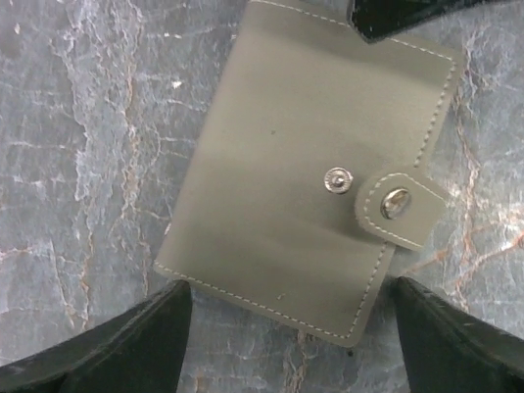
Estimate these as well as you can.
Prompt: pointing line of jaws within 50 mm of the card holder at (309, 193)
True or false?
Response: True

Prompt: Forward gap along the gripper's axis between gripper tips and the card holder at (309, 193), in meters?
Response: I'd say 0.022 m.

